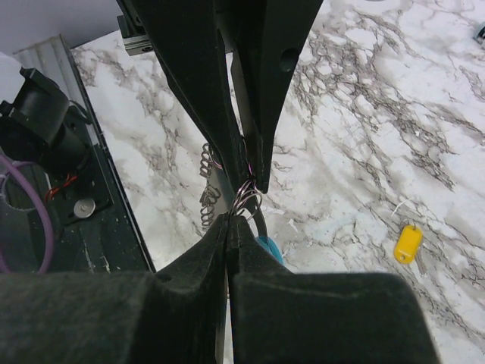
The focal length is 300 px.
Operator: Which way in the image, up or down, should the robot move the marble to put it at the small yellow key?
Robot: down
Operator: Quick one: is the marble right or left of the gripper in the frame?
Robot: right
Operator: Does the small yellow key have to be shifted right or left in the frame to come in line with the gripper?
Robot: left
